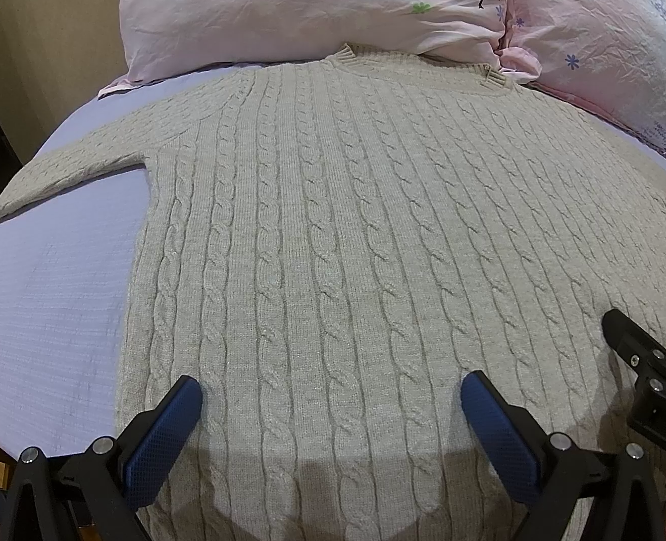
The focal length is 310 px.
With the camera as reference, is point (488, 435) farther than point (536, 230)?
No

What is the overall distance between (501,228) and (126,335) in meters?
0.193

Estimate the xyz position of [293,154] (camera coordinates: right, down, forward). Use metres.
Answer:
(-0.025, -0.073, 0.186)

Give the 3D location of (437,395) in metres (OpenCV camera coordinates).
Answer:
(0.039, 0.046, 0.104)

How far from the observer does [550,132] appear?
0.228 meters

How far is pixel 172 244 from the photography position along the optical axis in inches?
5.61

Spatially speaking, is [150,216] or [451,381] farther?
[150,216]

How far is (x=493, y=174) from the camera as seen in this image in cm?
17.8

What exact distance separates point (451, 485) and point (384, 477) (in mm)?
25

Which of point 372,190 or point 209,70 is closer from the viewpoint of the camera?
point 372,190

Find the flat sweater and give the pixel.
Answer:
(383,264)

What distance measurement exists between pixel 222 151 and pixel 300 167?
6.0cm

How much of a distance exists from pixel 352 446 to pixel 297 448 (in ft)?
0.064

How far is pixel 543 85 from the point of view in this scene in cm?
31.5

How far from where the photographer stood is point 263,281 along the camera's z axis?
13.2cm

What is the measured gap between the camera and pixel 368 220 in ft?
0.498

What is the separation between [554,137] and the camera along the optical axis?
0.224 metres

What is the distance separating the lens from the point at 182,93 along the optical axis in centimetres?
26.9
